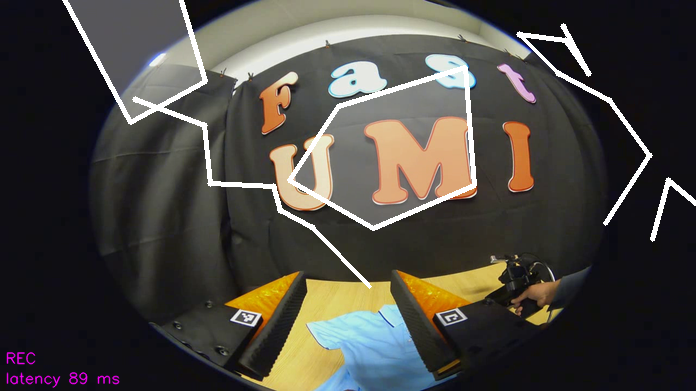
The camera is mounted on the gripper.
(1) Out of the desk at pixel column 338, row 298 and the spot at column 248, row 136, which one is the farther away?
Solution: the spot at column 248, row 136
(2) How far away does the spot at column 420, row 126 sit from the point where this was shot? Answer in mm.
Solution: approximately 512 mm
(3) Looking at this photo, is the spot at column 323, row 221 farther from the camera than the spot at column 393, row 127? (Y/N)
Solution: Y
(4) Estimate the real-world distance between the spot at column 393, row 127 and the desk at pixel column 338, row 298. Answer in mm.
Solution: approximately 753 mm
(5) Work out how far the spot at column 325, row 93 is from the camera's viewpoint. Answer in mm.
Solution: approximately 595 mm
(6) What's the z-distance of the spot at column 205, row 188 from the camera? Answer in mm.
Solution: approximately 611 mm
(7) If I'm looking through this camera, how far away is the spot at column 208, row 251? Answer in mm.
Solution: approximately 580 mm
